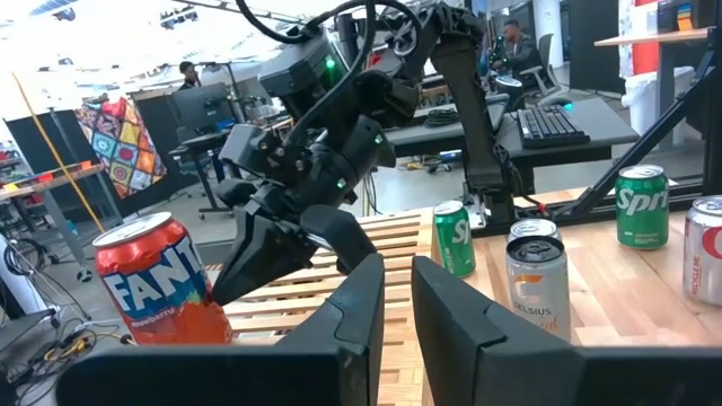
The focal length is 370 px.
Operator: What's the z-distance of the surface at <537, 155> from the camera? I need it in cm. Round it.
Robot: Maybe 97 centimeters.
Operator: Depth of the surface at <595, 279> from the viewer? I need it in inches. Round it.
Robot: 21 inches.
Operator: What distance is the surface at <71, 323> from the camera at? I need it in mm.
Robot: The camera is 2751 millimeters from the surface at <71, 323>.
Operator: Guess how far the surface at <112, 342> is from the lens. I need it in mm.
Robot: Approximately 2383 millimeters.
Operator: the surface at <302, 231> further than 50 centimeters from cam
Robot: No.
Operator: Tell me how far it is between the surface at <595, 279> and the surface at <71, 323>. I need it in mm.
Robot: Straight line: 3482 millimeters.
